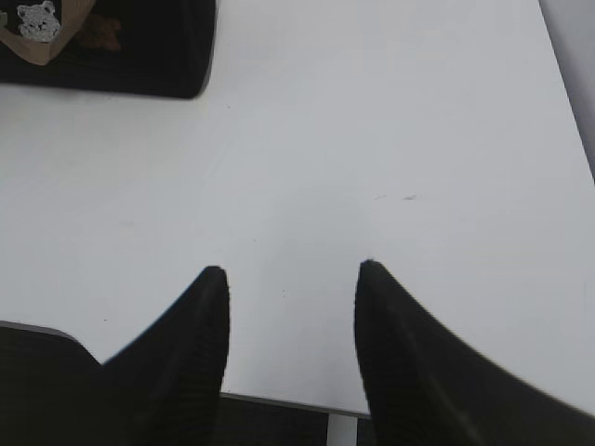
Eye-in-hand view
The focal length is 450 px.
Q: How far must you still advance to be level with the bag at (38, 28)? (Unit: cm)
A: Roughly 32.1 centimeters.
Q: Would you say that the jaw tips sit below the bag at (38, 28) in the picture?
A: Yes.
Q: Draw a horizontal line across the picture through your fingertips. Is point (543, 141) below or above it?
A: In the picture, point (543, 141) is above the fingertips.
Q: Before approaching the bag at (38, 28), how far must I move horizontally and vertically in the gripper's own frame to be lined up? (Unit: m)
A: It's 0.210 meters left and 0.050 meters up in the gripper's frame.
